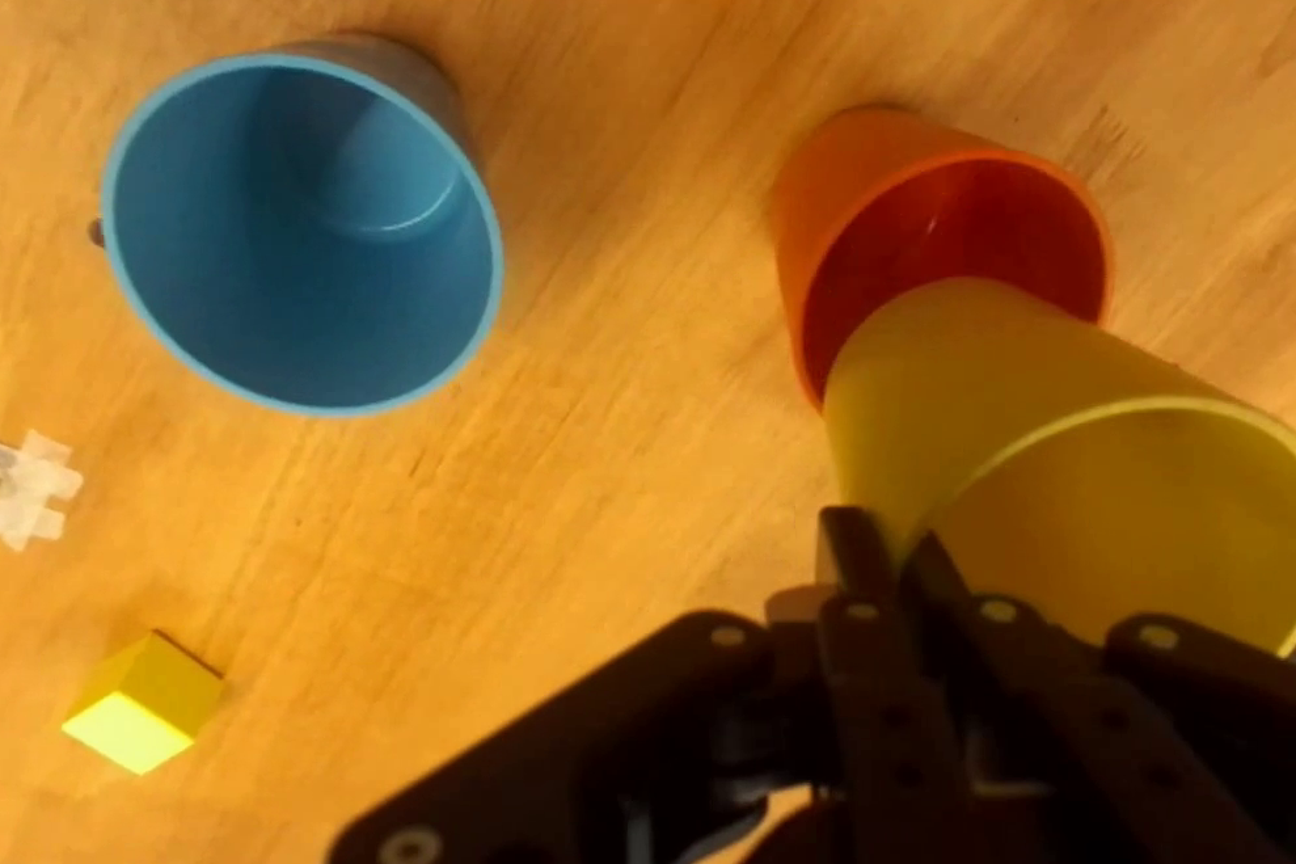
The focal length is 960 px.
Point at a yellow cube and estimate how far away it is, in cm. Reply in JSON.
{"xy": [146, 706], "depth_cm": 33.5}
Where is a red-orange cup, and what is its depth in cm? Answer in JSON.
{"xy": [915, 207], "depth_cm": 28.8}
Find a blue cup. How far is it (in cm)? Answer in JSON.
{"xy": [303, 243], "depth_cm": 26.1}
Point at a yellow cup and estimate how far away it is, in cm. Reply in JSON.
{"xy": [1118, 496], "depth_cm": 20.2}
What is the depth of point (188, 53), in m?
0.249
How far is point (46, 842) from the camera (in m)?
0.406
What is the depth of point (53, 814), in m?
0.398
